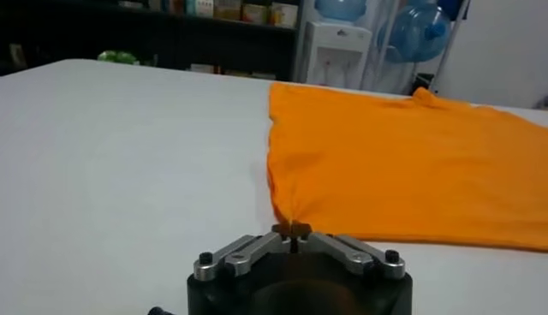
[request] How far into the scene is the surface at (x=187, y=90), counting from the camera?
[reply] 52 cm
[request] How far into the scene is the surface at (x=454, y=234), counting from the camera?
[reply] 24 cm
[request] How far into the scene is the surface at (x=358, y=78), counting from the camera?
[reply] 150 cm
